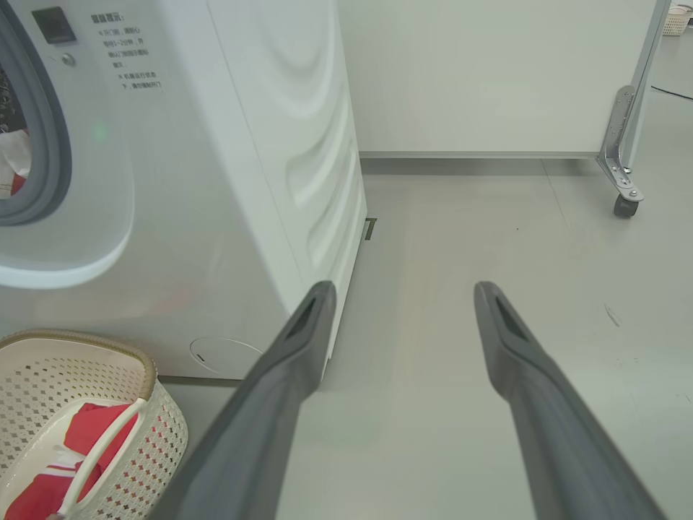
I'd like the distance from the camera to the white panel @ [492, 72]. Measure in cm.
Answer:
70.7
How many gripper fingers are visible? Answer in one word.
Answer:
Two
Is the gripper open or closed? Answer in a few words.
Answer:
It is open.
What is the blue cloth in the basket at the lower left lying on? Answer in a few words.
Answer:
The cloth is red and white, not blue; it's lying in the basket.
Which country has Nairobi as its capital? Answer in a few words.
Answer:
Kenya
